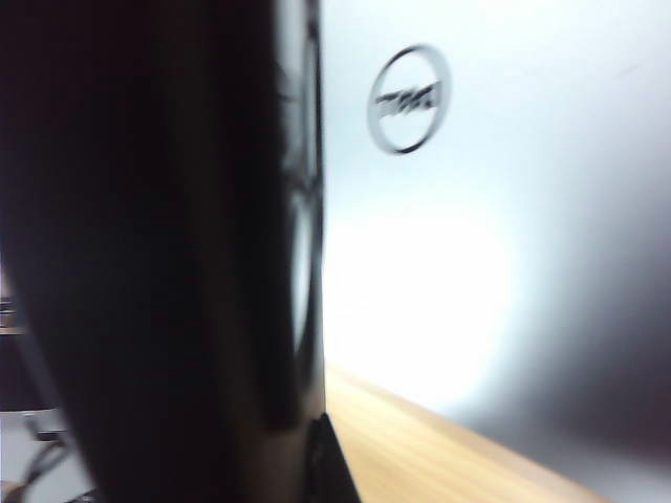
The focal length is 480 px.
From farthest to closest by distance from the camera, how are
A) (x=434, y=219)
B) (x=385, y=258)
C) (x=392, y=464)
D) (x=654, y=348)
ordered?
(x=392, y=464)
(x=385, y=258)
(x=434, y=219)
(x=654, y=348)

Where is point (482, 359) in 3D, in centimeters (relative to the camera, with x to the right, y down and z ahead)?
(4.5, 3.5, 15.4)

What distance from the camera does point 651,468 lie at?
114mm

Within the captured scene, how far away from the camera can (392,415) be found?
215mm

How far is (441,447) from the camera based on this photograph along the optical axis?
0.630ft

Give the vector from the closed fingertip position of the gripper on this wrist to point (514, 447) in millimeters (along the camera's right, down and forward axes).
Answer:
(61, 23, 49)

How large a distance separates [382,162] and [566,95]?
2.99 inches

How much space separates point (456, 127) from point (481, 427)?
0.326 ft

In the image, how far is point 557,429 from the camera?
0.440 feet

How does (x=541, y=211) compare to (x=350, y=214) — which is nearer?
(x=541, y=211)

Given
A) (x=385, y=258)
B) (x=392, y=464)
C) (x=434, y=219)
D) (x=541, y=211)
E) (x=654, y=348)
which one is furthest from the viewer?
(x=392, y=464)

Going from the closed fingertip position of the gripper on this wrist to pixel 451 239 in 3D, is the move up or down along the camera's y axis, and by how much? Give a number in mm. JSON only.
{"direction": "up", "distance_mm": 41}

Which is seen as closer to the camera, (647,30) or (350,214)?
(647,30)

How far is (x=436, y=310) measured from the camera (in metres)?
0.169

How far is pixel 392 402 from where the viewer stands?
0.706ft

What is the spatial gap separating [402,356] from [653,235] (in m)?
0.097

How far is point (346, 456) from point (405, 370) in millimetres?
87

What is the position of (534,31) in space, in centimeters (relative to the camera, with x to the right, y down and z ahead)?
(5.6, -6.4, 14.0)

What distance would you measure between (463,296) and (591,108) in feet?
0.221

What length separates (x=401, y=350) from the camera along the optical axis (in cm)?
18.4

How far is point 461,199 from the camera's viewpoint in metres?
0.160

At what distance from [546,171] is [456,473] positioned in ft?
0.396

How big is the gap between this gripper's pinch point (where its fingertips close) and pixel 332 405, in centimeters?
16.4

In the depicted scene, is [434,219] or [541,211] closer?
[541,211]

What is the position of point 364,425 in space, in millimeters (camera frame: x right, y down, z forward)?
(11, 86, 232)

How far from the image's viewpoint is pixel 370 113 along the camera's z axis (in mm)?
198
